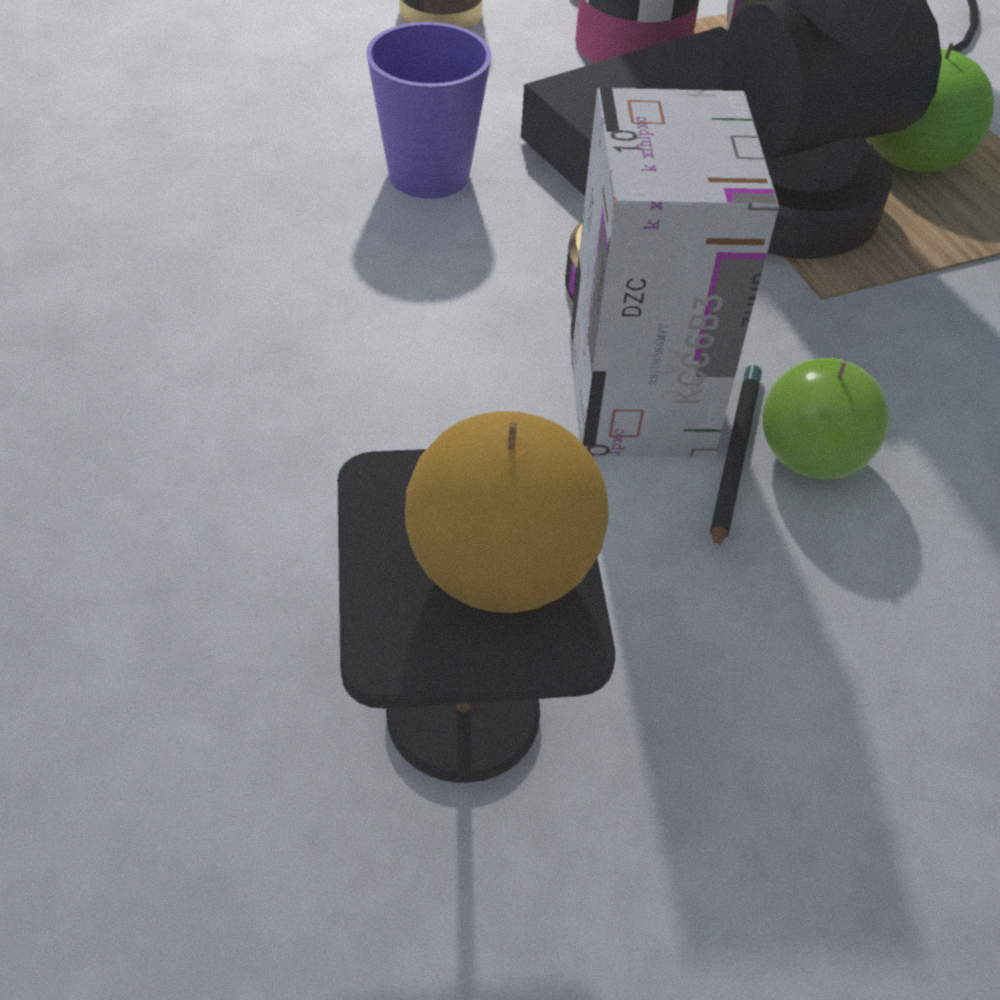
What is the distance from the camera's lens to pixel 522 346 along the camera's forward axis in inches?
27.23

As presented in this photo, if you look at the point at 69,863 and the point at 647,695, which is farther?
the point at 647,695

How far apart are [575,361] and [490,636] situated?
10.74 inches

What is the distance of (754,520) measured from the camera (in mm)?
613

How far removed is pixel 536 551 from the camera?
1.279ft

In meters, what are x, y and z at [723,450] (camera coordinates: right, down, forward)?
(0.119, -0.026, 0.644)

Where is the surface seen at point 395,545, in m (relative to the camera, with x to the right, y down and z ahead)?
(-0.039, 0.017, 0.450)

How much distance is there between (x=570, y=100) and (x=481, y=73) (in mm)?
84

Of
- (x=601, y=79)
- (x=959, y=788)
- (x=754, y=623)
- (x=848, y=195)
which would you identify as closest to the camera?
(x=959, y=788)

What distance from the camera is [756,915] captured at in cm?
47.8

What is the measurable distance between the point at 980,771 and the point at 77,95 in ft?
2.346

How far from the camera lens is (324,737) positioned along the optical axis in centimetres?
52.1

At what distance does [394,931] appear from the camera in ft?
1.534

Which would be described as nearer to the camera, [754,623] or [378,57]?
[754,623]

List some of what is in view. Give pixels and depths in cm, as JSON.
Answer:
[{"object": "box", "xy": [666, 268], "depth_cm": 54.5}]

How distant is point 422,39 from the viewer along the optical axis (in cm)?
76.2

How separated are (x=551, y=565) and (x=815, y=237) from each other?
0.423 meters

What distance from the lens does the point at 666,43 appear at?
83.7 cm
